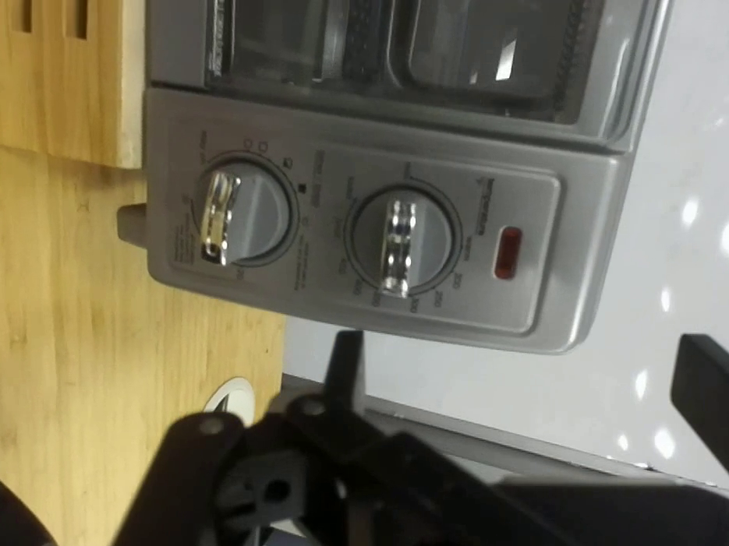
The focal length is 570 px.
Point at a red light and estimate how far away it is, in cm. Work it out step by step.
Location: (509, 244)
Edges: (502, 279), (512, 227)
Apparent size = √((512 - 502)² + (279 - 227)²) = 53 px
Physical size ≈ 2.0 cm
Distance = focal length · physical size / apparent size = 570 · 2.0 / 53 = 21.5 cm
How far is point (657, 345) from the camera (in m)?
0.68
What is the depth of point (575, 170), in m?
0.21
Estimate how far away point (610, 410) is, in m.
0.71
